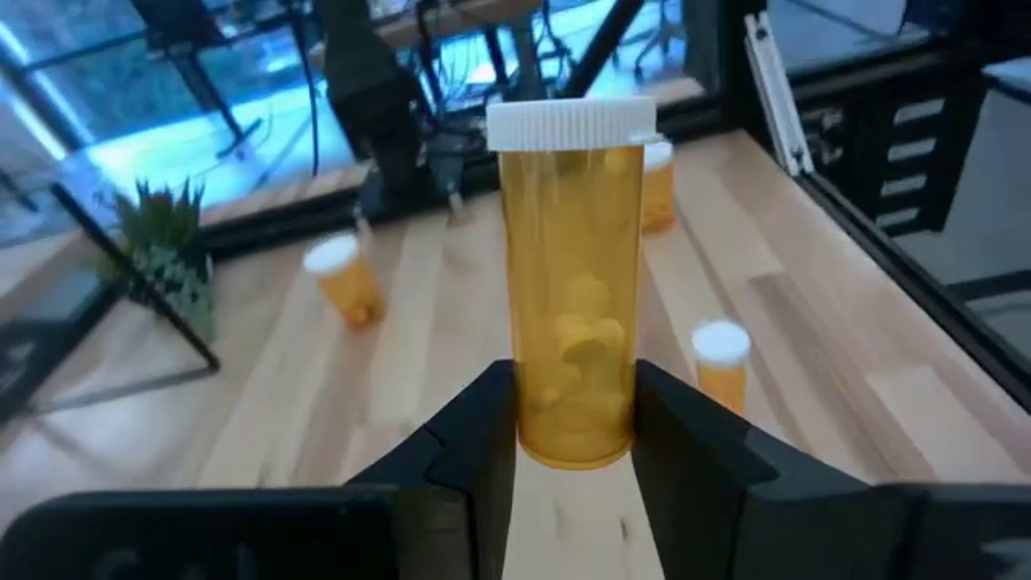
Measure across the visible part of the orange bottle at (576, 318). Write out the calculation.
Physical span ≈ 6.1 cm
Edge pixels: (571, 98), (580, 469)
Apparent span = √((580 − 571)² + (469 − 98)²) = 371 px
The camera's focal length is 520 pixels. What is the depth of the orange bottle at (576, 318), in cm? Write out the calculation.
Distance from the camera = focal length × physical span ÷ apparent span = 520 × 6.1 ÷ 371 = 8.5 cm
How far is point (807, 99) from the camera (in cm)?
52.0
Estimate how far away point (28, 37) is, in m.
3.183
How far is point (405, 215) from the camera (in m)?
0.573
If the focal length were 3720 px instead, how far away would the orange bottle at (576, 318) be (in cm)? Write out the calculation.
Distance from the camera = focal length × physical span ÷ apparent span = 3720 × 6.1 ÷ 371 = 61.2 cm
